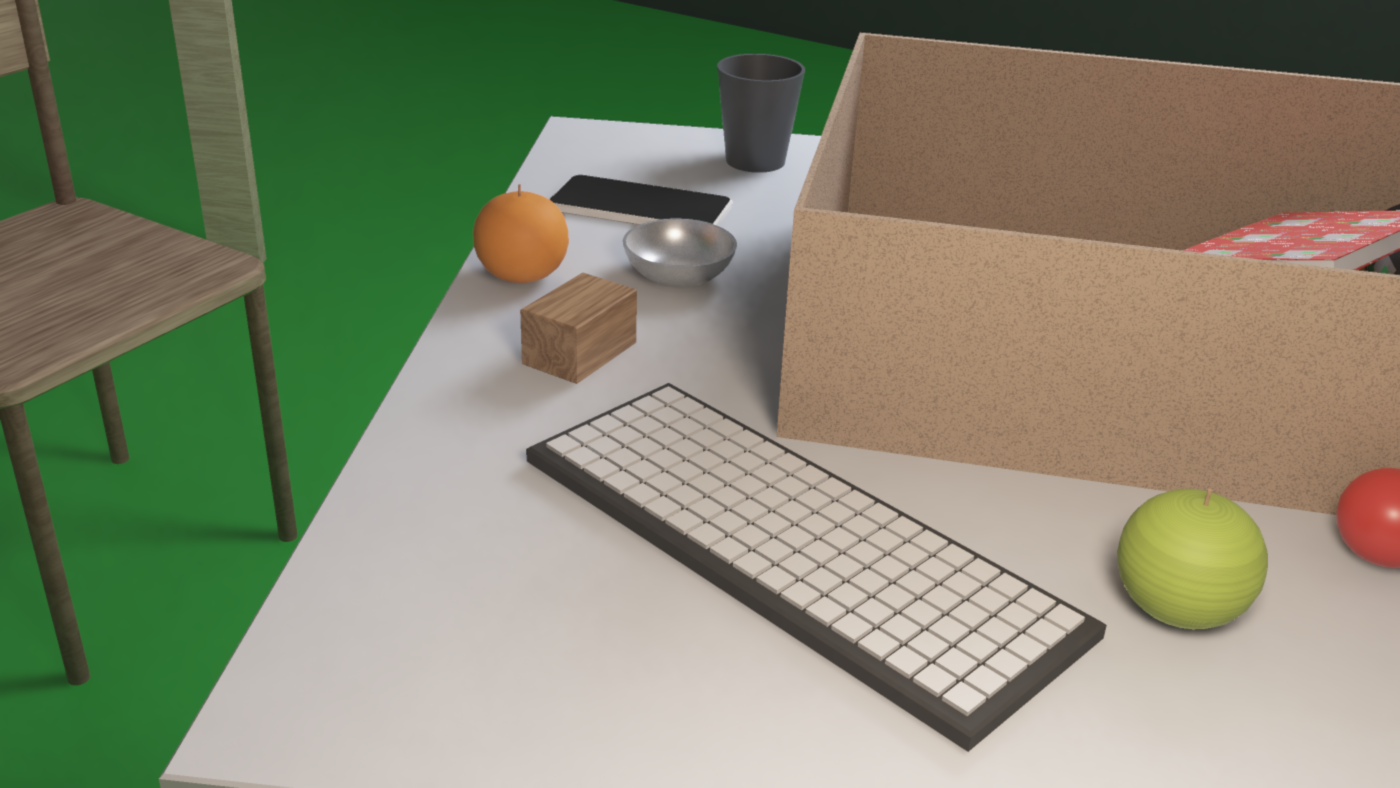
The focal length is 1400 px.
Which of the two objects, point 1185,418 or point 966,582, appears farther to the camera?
point 1185,418

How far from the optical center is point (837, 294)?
906 mm

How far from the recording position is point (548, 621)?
0.79 metres

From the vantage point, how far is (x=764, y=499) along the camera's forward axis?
34.47 inches

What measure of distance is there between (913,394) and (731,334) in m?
0.21

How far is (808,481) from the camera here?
2.935 ft

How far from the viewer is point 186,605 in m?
2.01

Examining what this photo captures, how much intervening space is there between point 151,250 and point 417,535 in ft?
4.18

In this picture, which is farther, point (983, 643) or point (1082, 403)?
point (1082, 403)

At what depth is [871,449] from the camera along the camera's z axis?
0.96 metres

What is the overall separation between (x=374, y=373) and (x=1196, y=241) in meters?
1.70

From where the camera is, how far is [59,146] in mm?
2030

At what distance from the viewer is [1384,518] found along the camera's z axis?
2.745 ft

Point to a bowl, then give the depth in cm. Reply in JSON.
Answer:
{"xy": [679, 250], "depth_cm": 120.4}

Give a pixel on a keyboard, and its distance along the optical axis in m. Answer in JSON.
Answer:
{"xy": [824, 560], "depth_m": 0.824}

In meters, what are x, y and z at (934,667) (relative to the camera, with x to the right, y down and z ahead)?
(0.125, 0.146, 0.748)

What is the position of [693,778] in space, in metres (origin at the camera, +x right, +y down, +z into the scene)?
(-0.003, 0.191, 0.696)

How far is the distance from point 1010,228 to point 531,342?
0.49 meters

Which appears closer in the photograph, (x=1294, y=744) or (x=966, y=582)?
(x=1294, y=744)
